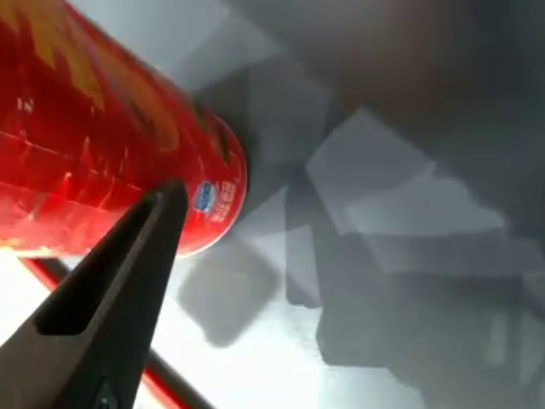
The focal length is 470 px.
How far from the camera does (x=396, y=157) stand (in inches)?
8.45

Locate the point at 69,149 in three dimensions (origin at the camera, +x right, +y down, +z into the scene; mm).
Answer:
(-43, -12, 109)

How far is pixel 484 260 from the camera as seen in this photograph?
0.650 ft

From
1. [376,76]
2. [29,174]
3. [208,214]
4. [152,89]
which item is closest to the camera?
[29,174]

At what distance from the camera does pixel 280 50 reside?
23.5 cm

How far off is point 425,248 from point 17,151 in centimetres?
16.1

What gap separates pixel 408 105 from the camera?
0.219 m

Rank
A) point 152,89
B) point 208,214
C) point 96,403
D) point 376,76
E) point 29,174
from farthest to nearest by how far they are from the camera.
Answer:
point 376,76
point 208,214
point 152,89
point 29,174
point 96,403

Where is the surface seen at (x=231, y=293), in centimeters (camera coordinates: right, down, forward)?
(-1.8, 4.0, 21.7)

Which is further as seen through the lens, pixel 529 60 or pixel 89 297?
pixel 529 60

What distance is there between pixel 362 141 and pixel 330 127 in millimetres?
17

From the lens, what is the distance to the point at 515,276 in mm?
194

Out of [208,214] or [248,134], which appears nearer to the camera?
[208,214]

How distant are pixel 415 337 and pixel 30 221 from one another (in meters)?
0.153

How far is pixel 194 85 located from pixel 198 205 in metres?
0.085

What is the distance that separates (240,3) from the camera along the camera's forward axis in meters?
0.244

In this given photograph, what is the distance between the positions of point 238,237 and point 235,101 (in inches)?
2.62

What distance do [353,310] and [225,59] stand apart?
136 millimetres

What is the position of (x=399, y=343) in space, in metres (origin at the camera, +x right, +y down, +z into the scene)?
(0.055, 0.061, 0.198)

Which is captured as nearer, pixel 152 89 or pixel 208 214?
pixel 152 89

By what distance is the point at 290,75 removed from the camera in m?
0.232

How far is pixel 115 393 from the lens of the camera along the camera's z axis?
0.086 metres

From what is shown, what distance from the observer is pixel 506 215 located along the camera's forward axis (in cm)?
20.0
